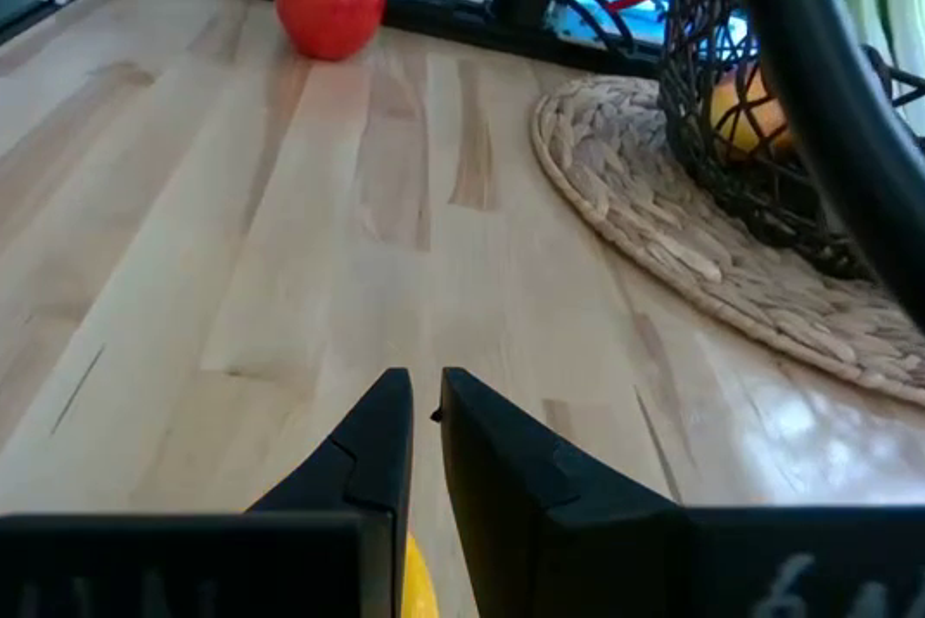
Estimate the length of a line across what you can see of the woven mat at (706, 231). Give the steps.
True size: about 29.2 cm
Edges: (552, 92), (890, 397)
Size in the image = sqrt((890 - 552)^2 + (397 - 92)^2) = 455 px
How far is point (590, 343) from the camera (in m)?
0.247
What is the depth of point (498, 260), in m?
0.278
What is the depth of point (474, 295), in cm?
25.4
